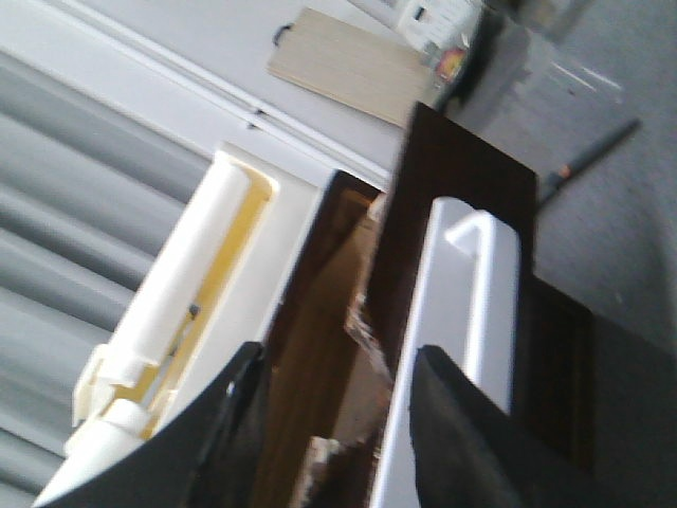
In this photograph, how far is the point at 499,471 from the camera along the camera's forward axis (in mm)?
64

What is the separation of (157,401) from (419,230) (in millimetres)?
149

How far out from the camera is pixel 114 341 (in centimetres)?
26.5

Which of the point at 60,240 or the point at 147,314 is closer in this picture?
the point at 147,314

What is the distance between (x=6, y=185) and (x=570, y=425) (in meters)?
0.846

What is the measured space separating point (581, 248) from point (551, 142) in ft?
0.616

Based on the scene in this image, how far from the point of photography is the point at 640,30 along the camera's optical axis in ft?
1.669

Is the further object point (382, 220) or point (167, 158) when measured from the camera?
point (167, 158)

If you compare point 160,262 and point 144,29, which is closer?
point 160,262

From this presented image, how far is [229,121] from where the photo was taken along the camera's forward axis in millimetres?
1043

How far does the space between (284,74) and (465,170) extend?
0.956 metres

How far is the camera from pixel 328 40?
125.6cm

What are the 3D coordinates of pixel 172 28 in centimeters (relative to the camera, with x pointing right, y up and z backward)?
(-35.3, 43.6, -111.8)

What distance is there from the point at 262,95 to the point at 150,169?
30.6 centimetres

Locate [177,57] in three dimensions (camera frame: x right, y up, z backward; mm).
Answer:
(-326, 353, -1057)

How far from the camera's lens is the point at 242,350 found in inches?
3.92

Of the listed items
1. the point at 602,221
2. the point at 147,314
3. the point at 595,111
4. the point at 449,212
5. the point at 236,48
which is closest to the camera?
the point at 449,212

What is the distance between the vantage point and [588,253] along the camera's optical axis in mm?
416

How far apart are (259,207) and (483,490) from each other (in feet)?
0.880

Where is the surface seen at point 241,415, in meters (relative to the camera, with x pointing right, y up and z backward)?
(-0.016, -0.030, -0.086)

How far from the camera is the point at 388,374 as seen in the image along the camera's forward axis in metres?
0.187

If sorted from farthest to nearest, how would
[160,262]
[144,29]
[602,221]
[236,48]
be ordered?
[236,48], [144,29], [602,221], [160,262]

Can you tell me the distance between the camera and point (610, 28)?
0.575 metres
